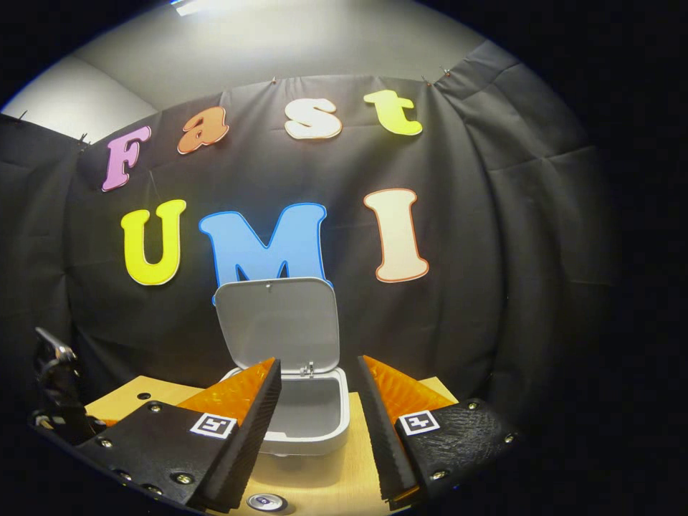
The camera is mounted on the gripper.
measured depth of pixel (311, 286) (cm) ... 33
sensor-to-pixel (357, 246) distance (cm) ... 62
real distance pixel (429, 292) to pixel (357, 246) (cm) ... 27
